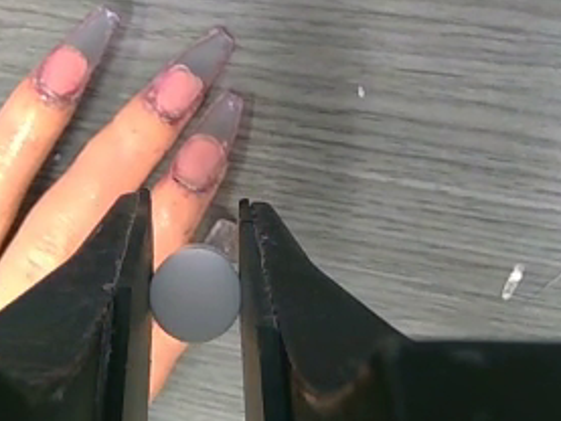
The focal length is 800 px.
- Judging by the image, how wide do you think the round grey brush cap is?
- About 0.5 inches.
